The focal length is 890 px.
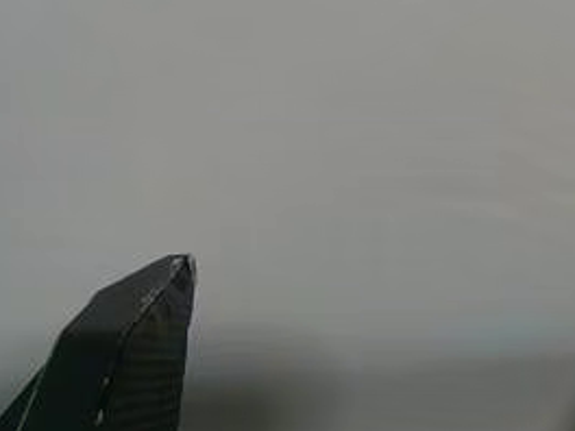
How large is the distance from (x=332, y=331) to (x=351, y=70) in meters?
0.041

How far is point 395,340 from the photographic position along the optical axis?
4.71 inches

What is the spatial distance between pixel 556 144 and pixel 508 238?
0.016 m

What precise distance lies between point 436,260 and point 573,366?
0.023 m

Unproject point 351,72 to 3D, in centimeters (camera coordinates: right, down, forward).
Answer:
(1.0, -2.2, 13.5)

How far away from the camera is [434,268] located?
0.392 ft

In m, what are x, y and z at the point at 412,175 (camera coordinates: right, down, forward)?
(0.018, -0.006, 0.125)

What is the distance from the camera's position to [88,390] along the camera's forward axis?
0.080 metres

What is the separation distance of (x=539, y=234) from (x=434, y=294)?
1.7cm

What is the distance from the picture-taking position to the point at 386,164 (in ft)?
0.413

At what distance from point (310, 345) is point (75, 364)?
0.145ft

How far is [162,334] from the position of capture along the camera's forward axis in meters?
0.098

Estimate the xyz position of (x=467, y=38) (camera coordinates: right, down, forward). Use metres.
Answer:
(0.028, -0.028, 0.136)

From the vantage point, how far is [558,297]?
117 mm

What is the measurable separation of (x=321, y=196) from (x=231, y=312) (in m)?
0.020

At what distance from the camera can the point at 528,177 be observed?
0.122m

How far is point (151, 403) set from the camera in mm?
93

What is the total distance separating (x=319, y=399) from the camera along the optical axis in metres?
0.122
